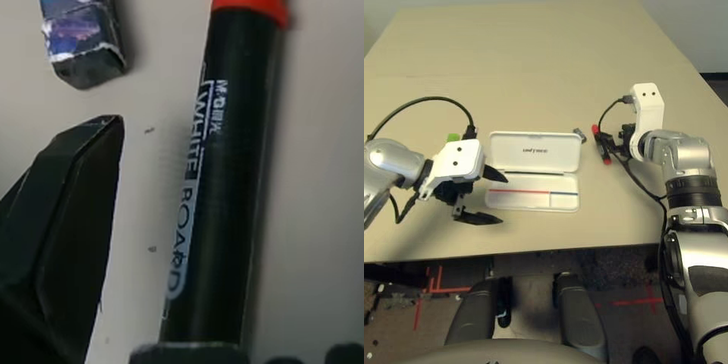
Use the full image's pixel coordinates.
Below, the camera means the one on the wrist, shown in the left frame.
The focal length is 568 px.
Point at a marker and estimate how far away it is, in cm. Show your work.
Location: (229, 132)
Opposite edges: (194, 120), (270, 132)
Apparent span = √((270 − 194)² + (132 − 120)²) = 77 px
Actual span ≈ 1.9 cm
Distance = focal length × actual span / apparent span = 568 × 1.9 / 77 = 14.0 cm
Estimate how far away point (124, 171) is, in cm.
14.3
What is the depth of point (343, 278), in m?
0.131
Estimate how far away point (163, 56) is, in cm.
14.9
